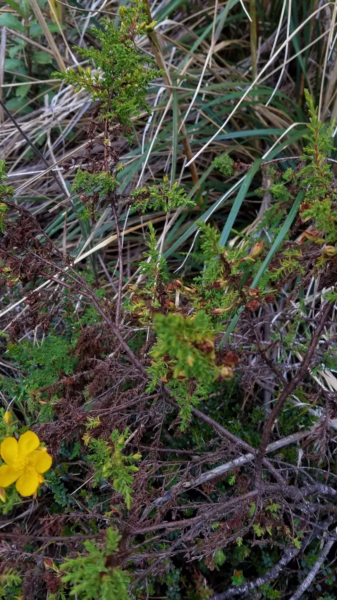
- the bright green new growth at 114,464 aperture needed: 1.3 in
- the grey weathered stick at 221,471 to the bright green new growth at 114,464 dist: 5.0 in
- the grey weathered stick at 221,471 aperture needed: 0.3 in
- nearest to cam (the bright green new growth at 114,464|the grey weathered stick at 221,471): the bright green new growth
